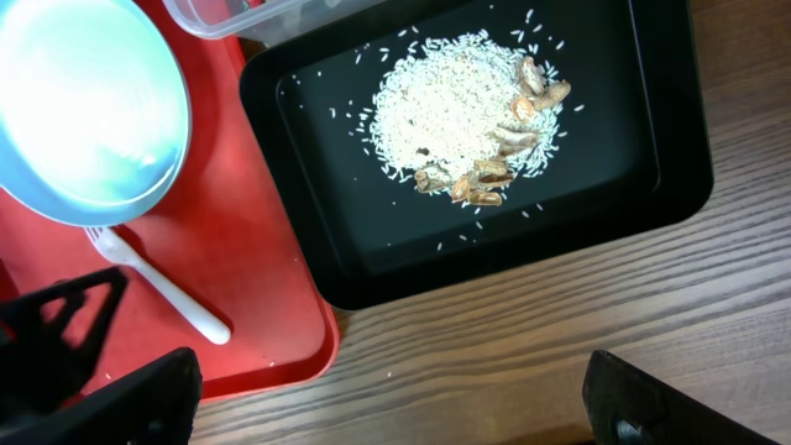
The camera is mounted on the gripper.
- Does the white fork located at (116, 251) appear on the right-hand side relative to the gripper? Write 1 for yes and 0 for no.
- 0
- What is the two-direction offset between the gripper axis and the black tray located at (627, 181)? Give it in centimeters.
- Right by 16.8 centimeters, then down by 2.1 centimeters
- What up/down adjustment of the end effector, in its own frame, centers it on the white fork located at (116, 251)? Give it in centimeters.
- Down by 9.0 centimeters
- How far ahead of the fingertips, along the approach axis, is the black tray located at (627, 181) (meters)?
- ~0.202 meters
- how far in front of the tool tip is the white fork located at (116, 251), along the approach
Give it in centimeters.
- ~21.9 centimeters
